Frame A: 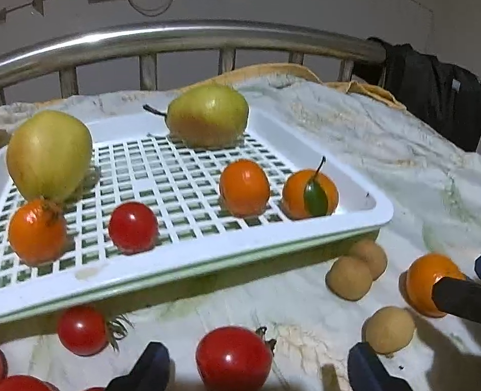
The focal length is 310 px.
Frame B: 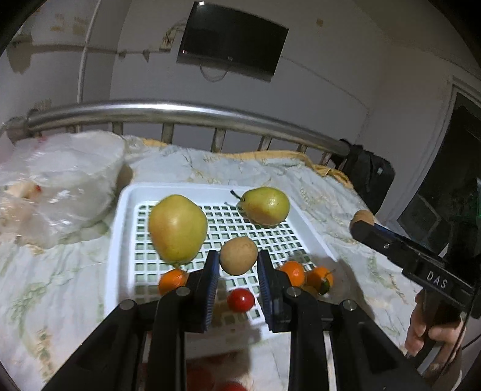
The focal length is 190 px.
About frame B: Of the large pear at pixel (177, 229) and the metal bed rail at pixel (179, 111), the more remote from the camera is the metal bed rail.
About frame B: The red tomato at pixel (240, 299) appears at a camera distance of 173 millimeters.
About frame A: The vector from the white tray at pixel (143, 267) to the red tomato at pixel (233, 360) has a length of 58 millimeters.
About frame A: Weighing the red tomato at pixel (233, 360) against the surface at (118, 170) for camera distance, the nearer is the red tomato at pixel (233, 360).
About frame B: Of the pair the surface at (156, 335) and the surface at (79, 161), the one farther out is the surface at (79, 161).
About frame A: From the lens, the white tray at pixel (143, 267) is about 135 millimeters away.
